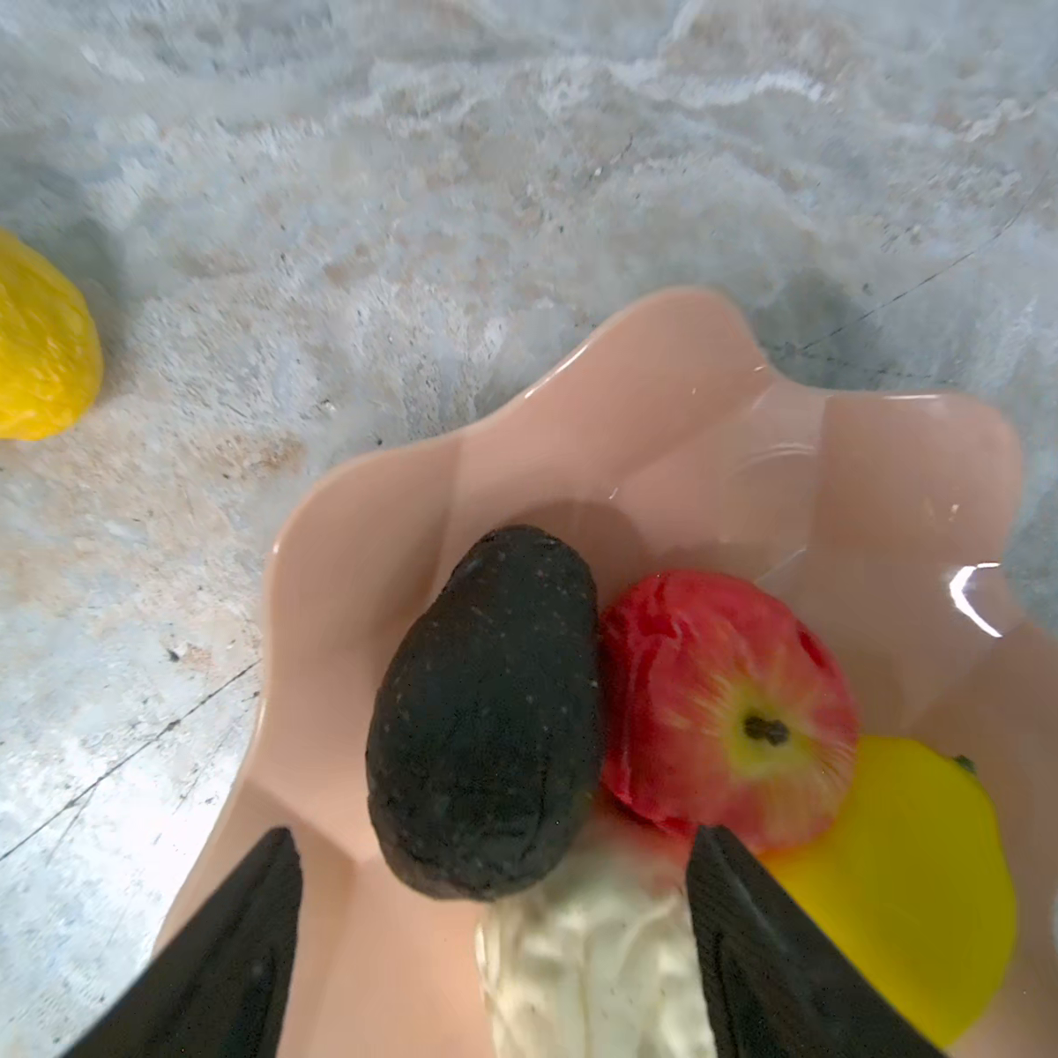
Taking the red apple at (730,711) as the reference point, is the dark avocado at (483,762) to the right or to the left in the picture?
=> left
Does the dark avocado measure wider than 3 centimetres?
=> Yes
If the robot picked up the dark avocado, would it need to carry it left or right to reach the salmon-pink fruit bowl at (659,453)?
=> right
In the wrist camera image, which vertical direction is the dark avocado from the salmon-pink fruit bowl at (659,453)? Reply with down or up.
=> down
